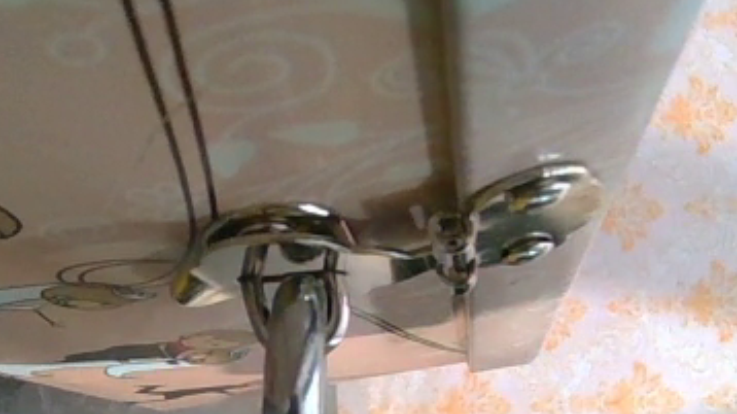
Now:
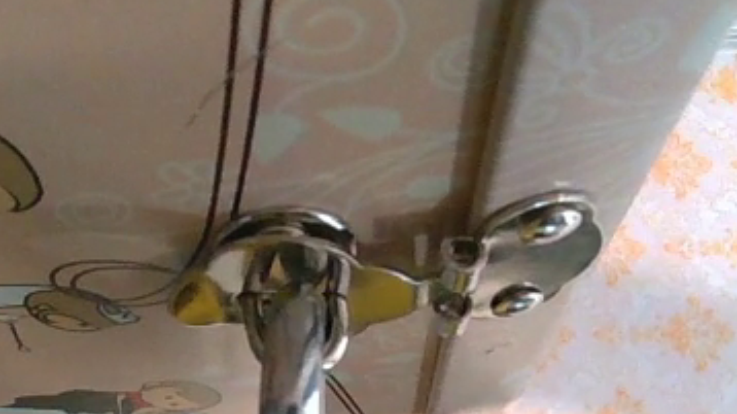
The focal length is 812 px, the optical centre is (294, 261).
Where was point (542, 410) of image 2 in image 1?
[631, 291]
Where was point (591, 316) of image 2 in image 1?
[682, 187]
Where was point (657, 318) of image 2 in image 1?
out of view
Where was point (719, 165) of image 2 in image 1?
out of view
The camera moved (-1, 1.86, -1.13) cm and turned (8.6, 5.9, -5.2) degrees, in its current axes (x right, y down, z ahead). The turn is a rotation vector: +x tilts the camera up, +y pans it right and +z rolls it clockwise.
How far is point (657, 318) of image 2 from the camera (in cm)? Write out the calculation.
Same point in image 1: out of view, so can't triangulate
Estimated depth ~ 64.2 cm
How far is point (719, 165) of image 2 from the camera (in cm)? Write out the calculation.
Same point in image 1: out of view, so can't triangulate
Estimated depth ~ 67.0 cm
